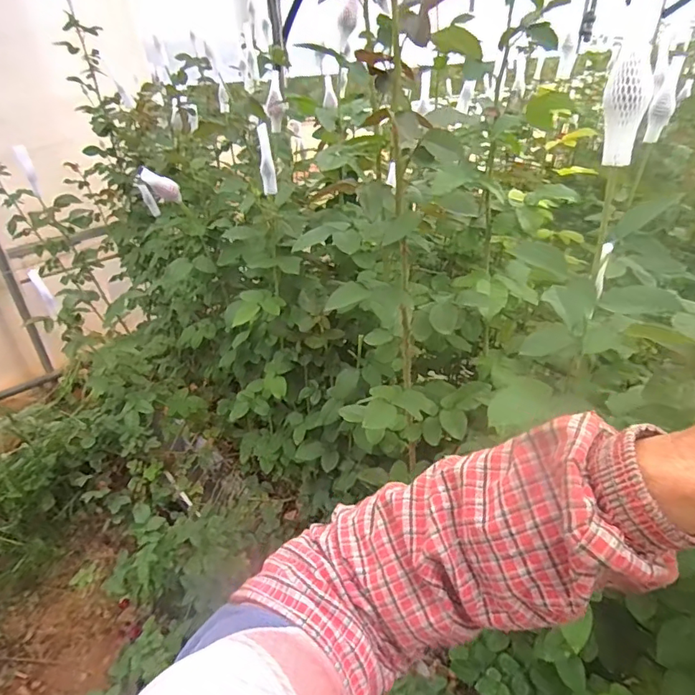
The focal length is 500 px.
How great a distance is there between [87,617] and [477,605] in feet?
5.902

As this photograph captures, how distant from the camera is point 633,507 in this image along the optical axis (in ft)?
0.681

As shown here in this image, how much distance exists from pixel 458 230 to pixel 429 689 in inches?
30.77

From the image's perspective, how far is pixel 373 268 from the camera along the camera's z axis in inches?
33.64

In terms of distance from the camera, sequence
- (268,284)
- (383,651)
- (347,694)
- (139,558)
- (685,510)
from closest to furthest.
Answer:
(685,510) → (347,694) → (383,651) → (268,284) → (139,558)

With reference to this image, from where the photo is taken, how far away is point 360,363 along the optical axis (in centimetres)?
78.8

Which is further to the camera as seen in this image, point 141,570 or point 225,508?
point 225,508

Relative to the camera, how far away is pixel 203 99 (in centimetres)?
148.6

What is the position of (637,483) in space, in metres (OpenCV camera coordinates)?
(0.120, 0.056, 0.207)

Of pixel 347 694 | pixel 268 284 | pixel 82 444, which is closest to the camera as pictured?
pixel 347 694

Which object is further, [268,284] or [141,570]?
[141,570]

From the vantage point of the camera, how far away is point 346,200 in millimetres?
873

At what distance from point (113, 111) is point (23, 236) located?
0.548 m

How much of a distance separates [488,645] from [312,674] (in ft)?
1.849

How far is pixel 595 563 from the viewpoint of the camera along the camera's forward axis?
8.14 inches

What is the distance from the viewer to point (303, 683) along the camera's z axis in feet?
0.792

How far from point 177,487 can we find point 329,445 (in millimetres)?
838

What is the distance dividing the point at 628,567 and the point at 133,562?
131.7 centimetres

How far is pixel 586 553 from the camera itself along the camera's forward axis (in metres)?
0.207

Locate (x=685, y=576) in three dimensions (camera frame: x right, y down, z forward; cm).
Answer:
(33.3, 22.6, 49.1)

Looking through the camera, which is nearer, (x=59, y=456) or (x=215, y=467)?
(x=215, y=467)

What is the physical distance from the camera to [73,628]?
1.597 m

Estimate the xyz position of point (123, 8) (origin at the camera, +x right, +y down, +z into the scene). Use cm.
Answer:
(-67.6, -102.4, 150.5)
